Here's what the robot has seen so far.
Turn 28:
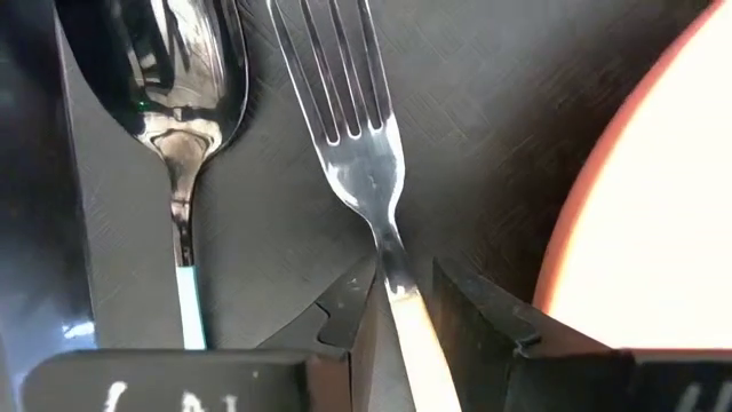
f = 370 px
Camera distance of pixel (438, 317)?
About 9.7 centimeters

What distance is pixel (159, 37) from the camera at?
About 9.0 centimeters

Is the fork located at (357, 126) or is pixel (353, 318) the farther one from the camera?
The fork located at (357, 126)

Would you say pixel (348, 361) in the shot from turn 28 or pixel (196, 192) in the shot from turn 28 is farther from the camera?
Pixel (196, 192) in the shot from turn 28

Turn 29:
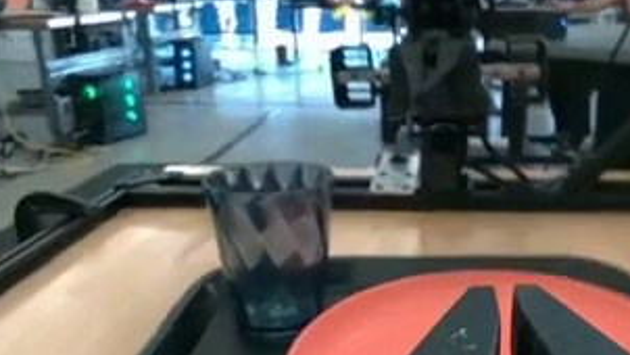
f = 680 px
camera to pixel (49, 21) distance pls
About 484.0 centimeters

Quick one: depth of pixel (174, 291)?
About 59.5 centimeters

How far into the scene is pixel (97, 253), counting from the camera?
About 68.8 centimeters

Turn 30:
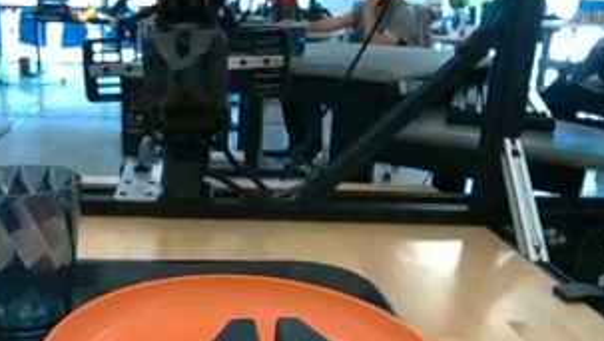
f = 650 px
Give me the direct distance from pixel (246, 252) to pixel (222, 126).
About 14.9 centimeters

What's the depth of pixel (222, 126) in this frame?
About 72.4 centimeters

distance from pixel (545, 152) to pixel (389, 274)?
About 39.4 centimeters

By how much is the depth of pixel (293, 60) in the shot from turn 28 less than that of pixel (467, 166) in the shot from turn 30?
87.9 centimeters

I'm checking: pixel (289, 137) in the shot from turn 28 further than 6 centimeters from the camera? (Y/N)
Y

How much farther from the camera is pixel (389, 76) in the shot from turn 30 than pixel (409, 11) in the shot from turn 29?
46.5 centimeters

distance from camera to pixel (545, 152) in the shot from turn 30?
About 92.7 centimeters

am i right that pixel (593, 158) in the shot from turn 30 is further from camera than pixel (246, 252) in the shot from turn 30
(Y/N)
Y

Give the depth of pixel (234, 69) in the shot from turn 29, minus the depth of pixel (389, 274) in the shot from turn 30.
548.4 centimeters

